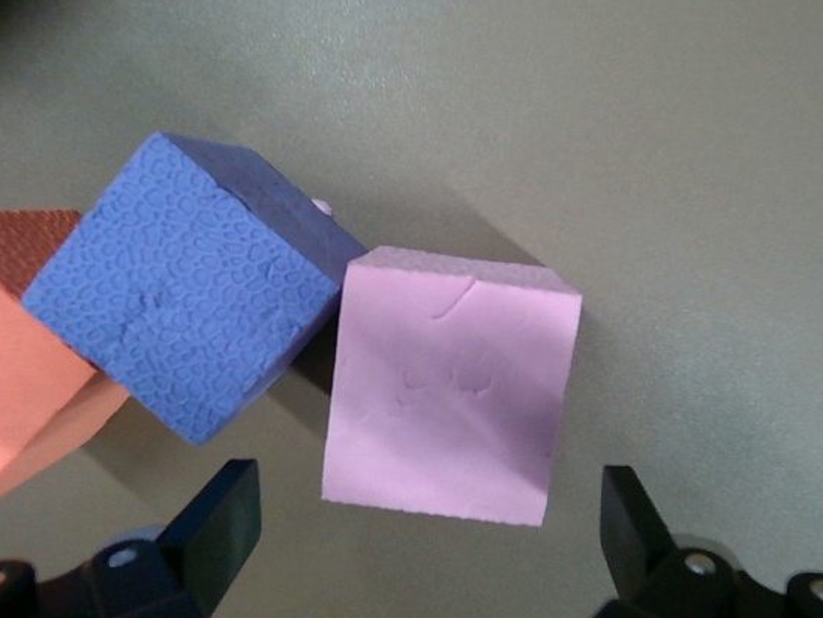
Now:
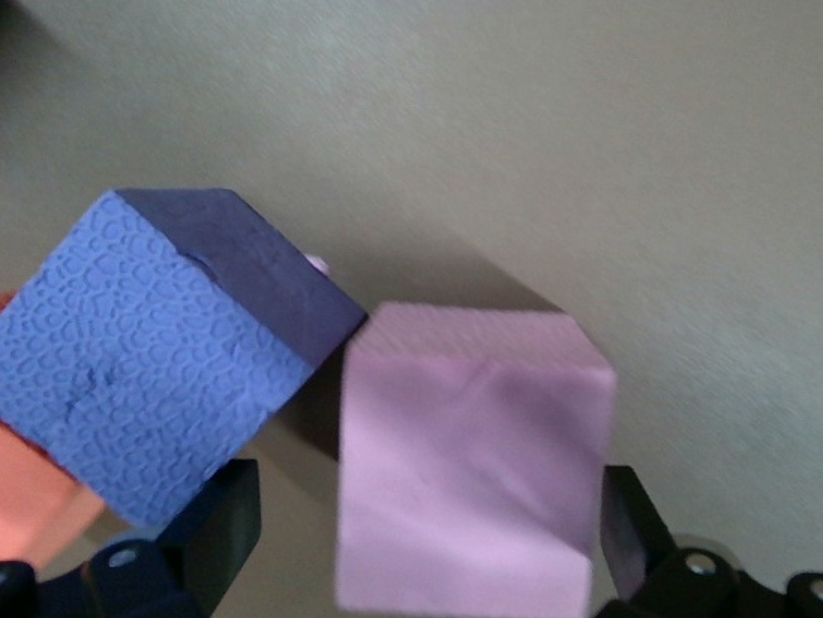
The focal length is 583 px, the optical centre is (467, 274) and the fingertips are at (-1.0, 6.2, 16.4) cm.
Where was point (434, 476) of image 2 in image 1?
[417, 383]
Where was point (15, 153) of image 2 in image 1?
[50, 87]
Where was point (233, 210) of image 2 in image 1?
[257, 166]
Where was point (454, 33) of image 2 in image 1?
[460, 4]
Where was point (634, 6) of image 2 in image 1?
out of view
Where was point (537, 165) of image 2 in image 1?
[527, 130]
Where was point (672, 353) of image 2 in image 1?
[642, 311]
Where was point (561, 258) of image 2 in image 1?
[545, 216]
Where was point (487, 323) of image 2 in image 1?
[473, 265]
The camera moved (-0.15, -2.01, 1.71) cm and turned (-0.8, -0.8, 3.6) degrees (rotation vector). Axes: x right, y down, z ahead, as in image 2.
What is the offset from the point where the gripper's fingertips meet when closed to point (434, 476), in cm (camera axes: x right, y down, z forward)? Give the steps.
In image 1: (417, 383)
Lens distortion: small
With the camera's turn undone = (417, 383) rotated by (0.8, 0.8, -3.6) degrees = (432, 377)
Shift in y = 377 − 476 = -99 px
Pixels from centre = 377 − 274 = 103 px
Depth = (focal length × move down − pixels from centre × move ahead) ÷ shift = (583 × (-2.01) − 103 × 1.71) ÷ (-99) = (-1171.83 − 176.13) ÷ (-99) = -1347.96 ÷ (-99) = 13.6 cm
Right of the camera = (x − centre x) × depth ÷ focal length = (434 − 467) × 13.6 ÷ 583 = -0.8 cm
Down from the camera = (y − centre y) × depth ÷ focal length = (476 − 274) × 13.6 ÷ 583 = 4.7 cm
From the fingertips = (right, down, depth) − fingertips = (-0.8, 4.7, 13.6) − (-1.0, 6.2, 16.4) = (0.2, -1.5, -2.8) cm
Between the fingers? maybe
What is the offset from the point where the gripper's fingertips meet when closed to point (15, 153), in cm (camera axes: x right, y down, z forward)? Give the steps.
In image 1: (50, 87)
Lens distortion: small
With the camera's turn undone = (50, 87) rotated by (0.8, 0.8, -3.6) degrees = (49, 106)
Shift in y = 106 − 153 = -47 px
Pixels from centre = 106 − 274 = -168 px
Depth = (focal length × move down − pixels from centre × move ahead) ÷ shift = (583 × (-2.01) − (-168) × 1.71) ÷ (-47) = (-1171.83 − (-287.28)) ÷ (-47) = -884.55 ÷ (-47) = 18.8 cm
Right of the camera ≈ -14.8 cm
Down from the camera ≈ -4.0 cm
From the fingertips = (right, down, depth) − fingertips = (-14.8, -4.0, 18.8) − (-1.0, 6.2, 16.4) = (-13.8, -10.2, 2.4) cm
Between the fingers? no
